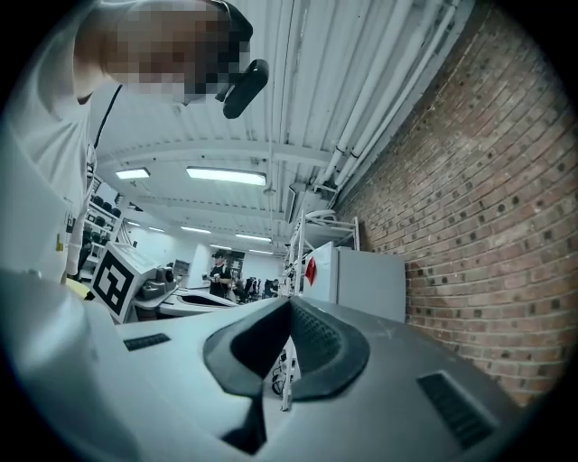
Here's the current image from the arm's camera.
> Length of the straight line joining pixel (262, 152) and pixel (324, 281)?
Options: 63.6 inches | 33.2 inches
63.6 inches
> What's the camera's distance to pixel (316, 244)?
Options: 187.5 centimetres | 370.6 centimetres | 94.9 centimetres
187.5 centimetres
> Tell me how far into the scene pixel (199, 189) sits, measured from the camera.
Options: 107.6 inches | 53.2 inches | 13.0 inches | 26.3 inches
107.6 inches
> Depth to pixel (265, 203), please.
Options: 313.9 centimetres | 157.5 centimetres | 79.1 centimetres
313.9 centimetres
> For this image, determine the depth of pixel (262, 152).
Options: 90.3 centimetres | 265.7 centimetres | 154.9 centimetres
154.9 centimetres
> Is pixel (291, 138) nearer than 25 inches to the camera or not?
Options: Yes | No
No
